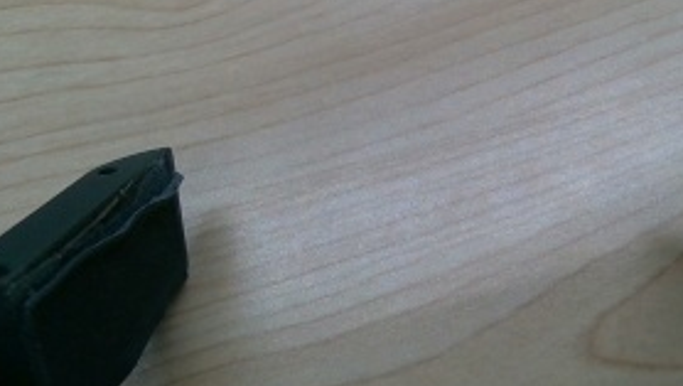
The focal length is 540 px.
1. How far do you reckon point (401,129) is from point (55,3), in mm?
93
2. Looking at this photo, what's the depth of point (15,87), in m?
0.128
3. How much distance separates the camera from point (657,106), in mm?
110
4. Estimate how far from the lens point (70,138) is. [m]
0.121
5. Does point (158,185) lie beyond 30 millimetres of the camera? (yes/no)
yes
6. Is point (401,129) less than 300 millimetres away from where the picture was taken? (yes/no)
yes
